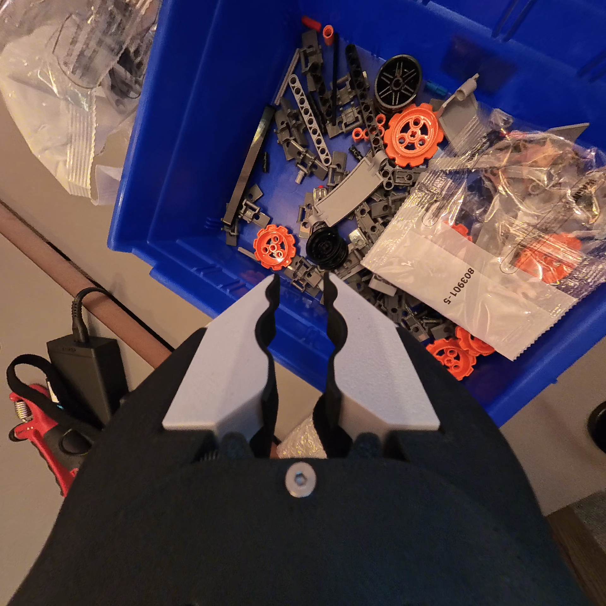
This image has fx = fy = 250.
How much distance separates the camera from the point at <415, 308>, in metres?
0.219 metres
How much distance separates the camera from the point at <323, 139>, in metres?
0.202 metres
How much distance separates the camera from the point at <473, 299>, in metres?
0.181 metres
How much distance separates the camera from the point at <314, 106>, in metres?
0.200 metres
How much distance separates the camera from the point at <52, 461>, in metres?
0.334 metres
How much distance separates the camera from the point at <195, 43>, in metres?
0.139 metres
